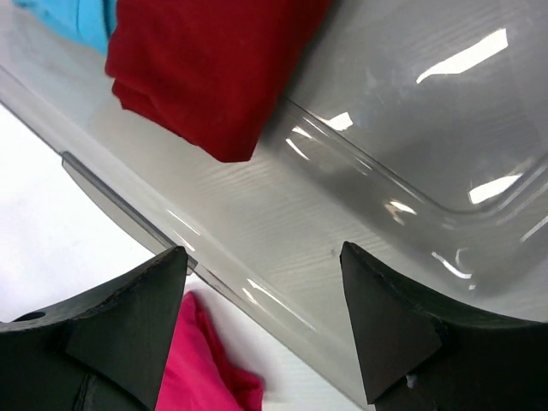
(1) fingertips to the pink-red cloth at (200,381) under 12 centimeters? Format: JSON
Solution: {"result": false}
